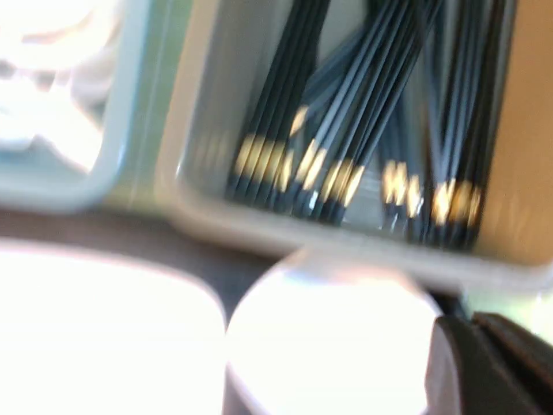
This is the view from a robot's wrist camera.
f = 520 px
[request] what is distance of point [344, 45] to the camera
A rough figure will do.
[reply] 35 cm
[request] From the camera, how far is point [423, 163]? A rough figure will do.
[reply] 34 cm
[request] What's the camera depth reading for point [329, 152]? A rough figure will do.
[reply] 34 cm
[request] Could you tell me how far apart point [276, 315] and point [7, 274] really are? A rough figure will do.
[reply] 19 cm
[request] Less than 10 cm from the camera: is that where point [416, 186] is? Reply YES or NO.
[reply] NO
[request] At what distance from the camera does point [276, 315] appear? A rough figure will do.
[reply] 34 cm
